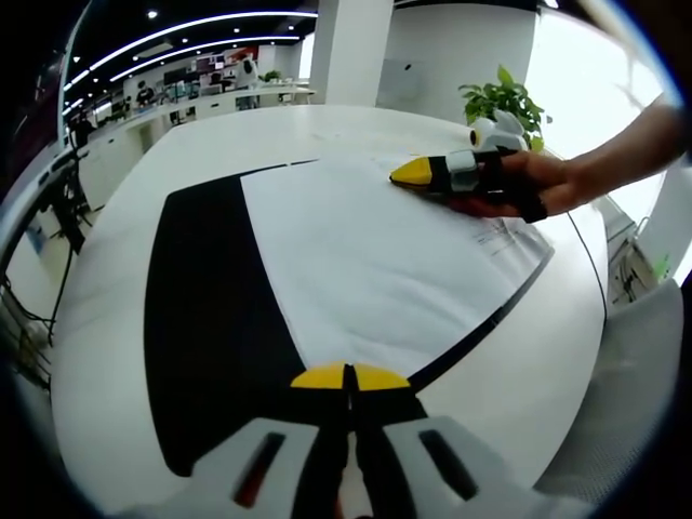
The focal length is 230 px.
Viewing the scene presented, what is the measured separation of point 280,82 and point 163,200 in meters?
5.558

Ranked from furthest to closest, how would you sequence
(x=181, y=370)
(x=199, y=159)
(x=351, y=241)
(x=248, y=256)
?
(x=199, y=159) → (x=351, y=241) → (x=248, y=256) → (x=181, y=370)

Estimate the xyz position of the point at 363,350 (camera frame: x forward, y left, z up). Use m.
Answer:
(0.129, -0.009, -0.054)

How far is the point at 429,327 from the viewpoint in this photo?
144 millimetres

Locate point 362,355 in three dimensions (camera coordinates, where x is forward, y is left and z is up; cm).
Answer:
(12.7, -0.8, -5.7)

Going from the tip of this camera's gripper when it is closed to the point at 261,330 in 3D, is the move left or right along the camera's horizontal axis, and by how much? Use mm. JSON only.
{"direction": "left", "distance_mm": 59}

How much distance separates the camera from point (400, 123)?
0.695 meters

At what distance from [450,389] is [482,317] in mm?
65

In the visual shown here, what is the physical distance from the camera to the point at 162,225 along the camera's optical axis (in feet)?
0.621

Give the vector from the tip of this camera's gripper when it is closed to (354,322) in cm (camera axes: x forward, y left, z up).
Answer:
(2.7, 0.0, 1.8)

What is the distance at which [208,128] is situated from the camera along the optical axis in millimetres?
515

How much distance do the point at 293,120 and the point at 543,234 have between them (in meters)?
0.668

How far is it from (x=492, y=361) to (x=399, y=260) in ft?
0.368

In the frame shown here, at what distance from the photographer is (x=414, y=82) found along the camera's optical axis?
2.328 metres

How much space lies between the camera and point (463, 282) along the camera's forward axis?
0.173m

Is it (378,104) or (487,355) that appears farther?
(378,104)

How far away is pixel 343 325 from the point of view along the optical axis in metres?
0.140

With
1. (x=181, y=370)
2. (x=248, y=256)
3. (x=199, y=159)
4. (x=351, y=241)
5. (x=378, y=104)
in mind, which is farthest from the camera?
(x=378, y=104)

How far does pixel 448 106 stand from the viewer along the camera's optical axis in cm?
212.7

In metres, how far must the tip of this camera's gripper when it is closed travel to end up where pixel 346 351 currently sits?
0.014

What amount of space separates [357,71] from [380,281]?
298.9cm

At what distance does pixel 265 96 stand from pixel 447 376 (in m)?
5.091

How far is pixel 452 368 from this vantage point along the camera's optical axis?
128mm

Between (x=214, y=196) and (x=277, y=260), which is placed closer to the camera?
(x=277, y=260)

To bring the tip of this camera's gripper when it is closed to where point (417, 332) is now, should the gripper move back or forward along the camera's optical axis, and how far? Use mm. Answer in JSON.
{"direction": "forward", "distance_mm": 25}

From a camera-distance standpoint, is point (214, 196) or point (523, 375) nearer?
point (523, 375)

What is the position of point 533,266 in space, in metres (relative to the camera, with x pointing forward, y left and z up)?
(0.198, -0.212, -0.007)
